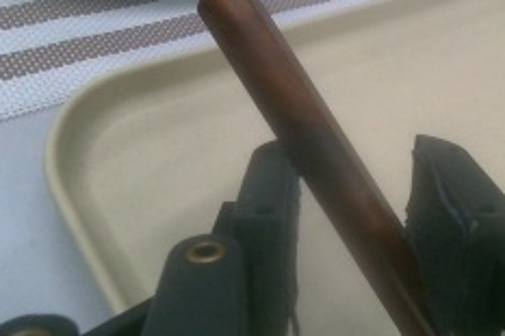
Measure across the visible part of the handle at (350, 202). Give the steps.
Physical size: about 1.1 cm
Endpoints: (328, 216), (376, 186)
Apparent size = sqrt((376 - 328)^2 + (216 - 186)^2) = 57 px
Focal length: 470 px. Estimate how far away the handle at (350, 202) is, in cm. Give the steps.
Depth = focal length * physical size / apparent size = 470 * 1.1 / 57 = 9.1 cm
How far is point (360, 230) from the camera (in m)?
0.091
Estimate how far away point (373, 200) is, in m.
0.092
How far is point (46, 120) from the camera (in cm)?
14.2
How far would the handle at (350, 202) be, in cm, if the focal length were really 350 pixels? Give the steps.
Depth = focal length * physical size / apparent size = 350 * 1.1 / 57 = 6.8 cm
